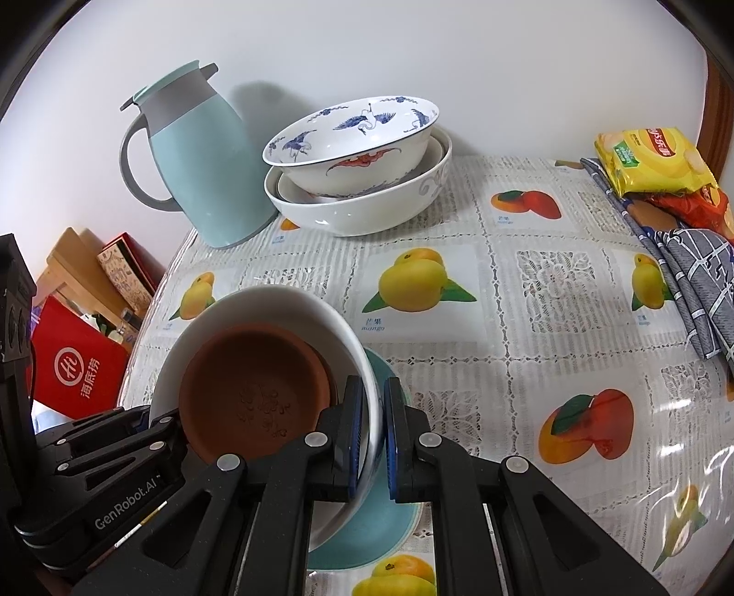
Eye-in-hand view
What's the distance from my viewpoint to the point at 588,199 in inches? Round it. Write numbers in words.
Ten inches.
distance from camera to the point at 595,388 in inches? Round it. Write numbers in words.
Six inches.
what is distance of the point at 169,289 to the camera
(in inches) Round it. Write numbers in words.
Twelve inches.
